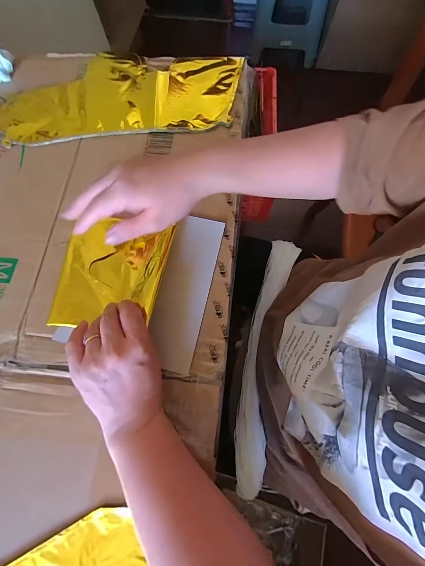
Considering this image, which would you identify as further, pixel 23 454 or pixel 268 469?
pixel 268 469

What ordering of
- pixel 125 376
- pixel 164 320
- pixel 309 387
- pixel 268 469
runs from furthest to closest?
pixel 268 469
pixel 164 320
pixel 309 387
pixel 125 376

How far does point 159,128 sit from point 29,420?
41.0 centimetres

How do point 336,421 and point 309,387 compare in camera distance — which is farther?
point 309,387

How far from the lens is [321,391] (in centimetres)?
26.1

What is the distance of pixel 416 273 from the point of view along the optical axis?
0.20m

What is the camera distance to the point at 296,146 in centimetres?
26.6

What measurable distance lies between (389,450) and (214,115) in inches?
17.32

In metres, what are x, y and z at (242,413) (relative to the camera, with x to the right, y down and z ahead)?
(0.049, 0.209, 0.454)

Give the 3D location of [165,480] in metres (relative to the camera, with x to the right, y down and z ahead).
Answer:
(-0.040, 0.163, 0.239)

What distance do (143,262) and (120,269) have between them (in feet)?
0.10

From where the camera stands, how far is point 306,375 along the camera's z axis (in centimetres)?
29.5

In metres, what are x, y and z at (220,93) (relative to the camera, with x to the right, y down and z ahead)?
(0.012, -0.311, 0.395)

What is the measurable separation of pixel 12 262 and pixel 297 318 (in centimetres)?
38.9

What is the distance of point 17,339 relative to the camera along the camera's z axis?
0.32 m

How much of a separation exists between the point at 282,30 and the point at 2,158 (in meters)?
1.72

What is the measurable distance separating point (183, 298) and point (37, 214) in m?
0.24

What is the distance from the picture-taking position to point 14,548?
27.3cm

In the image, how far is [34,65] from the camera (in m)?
0.43

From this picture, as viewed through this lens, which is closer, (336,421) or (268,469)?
(336,421)

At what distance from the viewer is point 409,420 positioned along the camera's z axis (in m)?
0.18

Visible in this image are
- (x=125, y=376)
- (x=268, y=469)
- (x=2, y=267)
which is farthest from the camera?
(x=268, y=469)

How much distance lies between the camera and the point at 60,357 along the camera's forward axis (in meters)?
0.32
